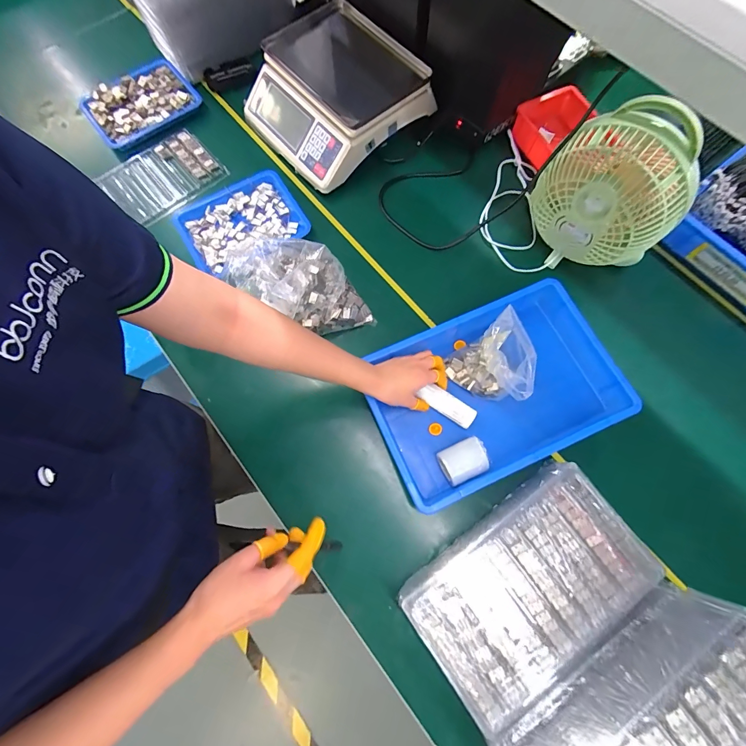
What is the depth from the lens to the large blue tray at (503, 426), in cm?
58.0
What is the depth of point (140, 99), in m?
0.788
